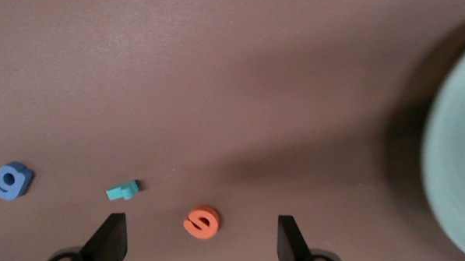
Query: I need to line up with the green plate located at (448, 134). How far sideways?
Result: Maybe 158 millimetres to the right.
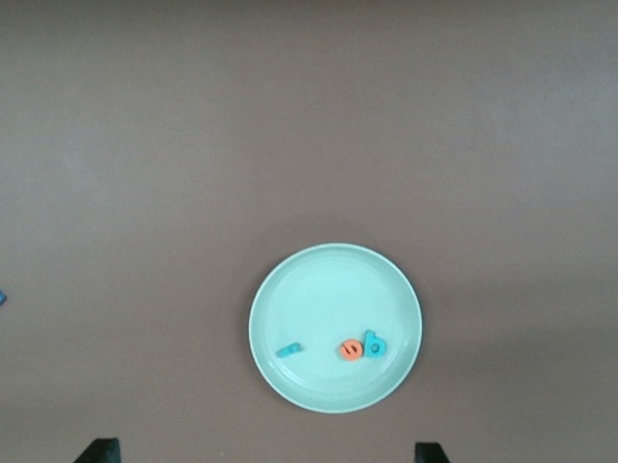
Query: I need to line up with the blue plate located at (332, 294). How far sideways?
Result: Maybe 47 millimetres to the right.
